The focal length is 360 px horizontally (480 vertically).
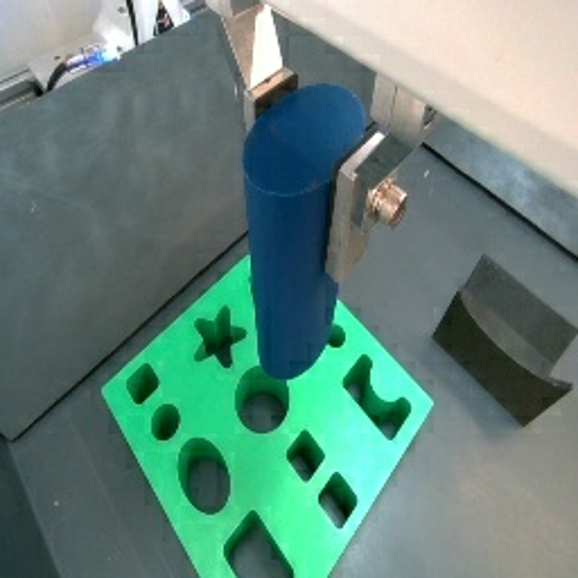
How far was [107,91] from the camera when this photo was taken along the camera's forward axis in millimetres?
377

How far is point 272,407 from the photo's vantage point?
38.6 centimetres

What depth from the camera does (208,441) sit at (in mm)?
322

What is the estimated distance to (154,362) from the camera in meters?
0.35

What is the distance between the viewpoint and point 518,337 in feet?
1.41

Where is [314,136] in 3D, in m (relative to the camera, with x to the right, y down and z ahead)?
(0.012, -0.041, 0.125)

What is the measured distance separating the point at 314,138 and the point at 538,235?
0.53m

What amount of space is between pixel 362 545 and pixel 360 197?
0.30 meters

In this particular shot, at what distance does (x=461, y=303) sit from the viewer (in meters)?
0.38

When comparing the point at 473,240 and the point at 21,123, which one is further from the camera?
the point at 473,240

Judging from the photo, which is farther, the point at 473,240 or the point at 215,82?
the point at 473,240

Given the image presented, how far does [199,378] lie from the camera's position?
1.136 ft

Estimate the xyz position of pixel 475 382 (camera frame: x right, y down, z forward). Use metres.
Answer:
(0.223, 0.079, 0.406)

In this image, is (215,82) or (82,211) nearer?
(82,211)

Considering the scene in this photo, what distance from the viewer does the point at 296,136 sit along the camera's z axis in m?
0.12

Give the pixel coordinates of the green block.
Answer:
(269, 430)

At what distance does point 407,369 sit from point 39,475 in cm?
39.9

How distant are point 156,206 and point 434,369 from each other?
0.36 meters
